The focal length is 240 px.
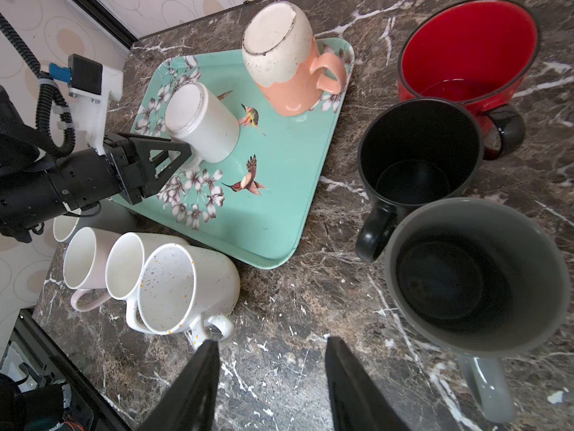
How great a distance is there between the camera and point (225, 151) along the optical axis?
0.371 meters

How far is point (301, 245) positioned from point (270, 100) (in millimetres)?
187

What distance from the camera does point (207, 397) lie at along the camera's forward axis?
79mm

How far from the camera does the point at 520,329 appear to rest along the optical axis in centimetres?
13.5

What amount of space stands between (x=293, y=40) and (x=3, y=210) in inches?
12.88

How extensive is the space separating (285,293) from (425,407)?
0.160 meters

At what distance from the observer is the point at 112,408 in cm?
37.5

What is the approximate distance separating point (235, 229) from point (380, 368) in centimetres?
22.7

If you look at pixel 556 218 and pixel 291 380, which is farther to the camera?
pixel 291 380

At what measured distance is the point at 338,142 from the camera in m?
0.313

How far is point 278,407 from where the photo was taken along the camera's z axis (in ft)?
0.882

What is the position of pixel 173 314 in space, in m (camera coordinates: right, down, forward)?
(-0.139, 0.112, 0.285)

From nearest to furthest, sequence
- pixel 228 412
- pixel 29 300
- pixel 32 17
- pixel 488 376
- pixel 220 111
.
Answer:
pixel 488 376 < pixel 228 412 < pixel 220 111 < pixel 32 17 < pixel 29 300

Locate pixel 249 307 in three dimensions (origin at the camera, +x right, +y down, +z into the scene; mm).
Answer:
(-49, 112, 310)

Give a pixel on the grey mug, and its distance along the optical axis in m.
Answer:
(476, 276), 0.223 m

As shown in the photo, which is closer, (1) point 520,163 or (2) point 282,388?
(1) point 520,163

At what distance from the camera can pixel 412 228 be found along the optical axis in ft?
0.568

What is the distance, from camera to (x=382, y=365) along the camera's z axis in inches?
9.46
